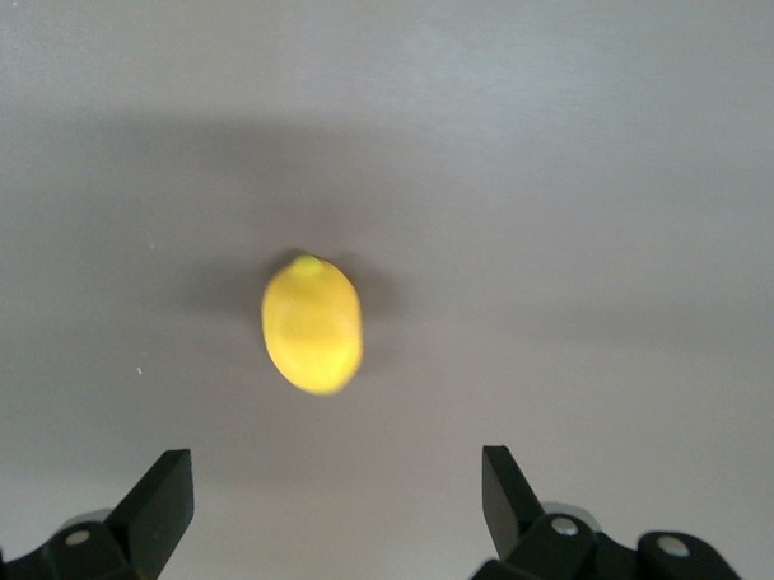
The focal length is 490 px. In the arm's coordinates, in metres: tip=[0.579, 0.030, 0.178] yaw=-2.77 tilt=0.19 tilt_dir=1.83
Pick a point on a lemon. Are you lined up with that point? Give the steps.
Lemon: at (311, 307)
Where the gripper would land: (355, 301)
Offset right in the image ~ -0.025 m
Offset up in the image ~ 0.003 m
Image right, in the arm's axes = (cos(yaw), sin(yaw)) = (cos(-2.77), sin(-2.77)) = (-0.932, -0.363)
Image up, in the arm's axes = (-sin(yaw), cos(yaw)) = (0.363, -0.932)
Move = offset right * image right + offset up * image up = -0.025 * (-0.932, -0.363) + 0.003 * (0.363, -0.932) = (0.024, 0.006) m
Goal = tip + move = (0.579, 0.030) + (0.024, 0.006) = (0.603, 0.036) m
Length of the move = sqrt(0.024**2 + 0.006**2) = 0.025 m
Lined up (within 0.02 m)? 0.025 >= 0.02, so no
